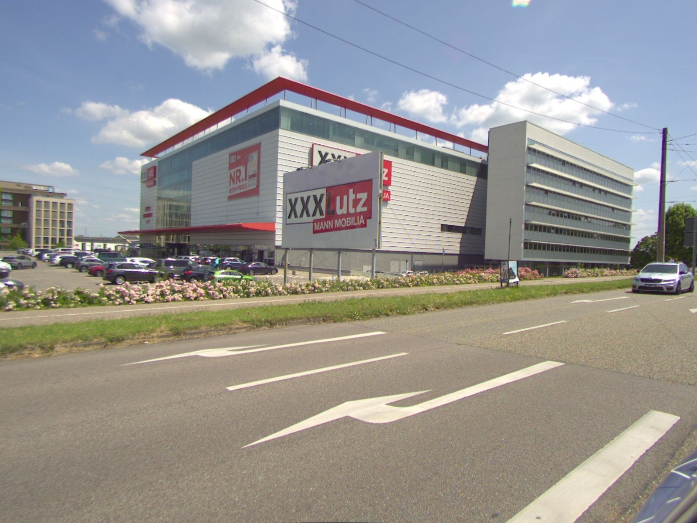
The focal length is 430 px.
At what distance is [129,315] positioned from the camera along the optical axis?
9.09 meters

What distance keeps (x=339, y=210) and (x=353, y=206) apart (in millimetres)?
1023

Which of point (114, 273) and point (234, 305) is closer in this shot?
point (234, 305)

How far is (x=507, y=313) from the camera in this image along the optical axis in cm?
1172

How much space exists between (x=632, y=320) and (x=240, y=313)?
932cm

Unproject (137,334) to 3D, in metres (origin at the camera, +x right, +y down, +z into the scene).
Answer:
(-3.73, 1.25, 7.57)

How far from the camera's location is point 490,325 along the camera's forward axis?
382 inches

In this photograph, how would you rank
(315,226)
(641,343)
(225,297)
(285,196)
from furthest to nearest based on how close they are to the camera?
(285,196), (315,226), (225,297), (641,343)

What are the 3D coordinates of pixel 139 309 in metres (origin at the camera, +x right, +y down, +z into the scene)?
(-5.16, 1.14, 10.53)

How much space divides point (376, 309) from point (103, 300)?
7450mm

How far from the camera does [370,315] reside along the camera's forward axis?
1101cm

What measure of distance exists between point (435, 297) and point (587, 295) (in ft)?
26.6

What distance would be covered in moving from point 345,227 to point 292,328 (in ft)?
39.5

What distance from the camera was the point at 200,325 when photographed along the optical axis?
8387 millimetres

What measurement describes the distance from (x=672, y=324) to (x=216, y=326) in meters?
9.97

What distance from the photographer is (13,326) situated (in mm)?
7465

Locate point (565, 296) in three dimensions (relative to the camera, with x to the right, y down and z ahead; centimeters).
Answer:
(848, 129, 1716)

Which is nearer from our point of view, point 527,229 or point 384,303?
point 384,303

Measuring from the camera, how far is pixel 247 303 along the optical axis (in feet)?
39.3

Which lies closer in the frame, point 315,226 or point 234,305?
point 234,305

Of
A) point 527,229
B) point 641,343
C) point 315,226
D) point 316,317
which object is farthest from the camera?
point 527,229

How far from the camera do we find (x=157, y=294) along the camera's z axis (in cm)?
1271

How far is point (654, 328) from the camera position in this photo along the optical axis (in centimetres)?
934
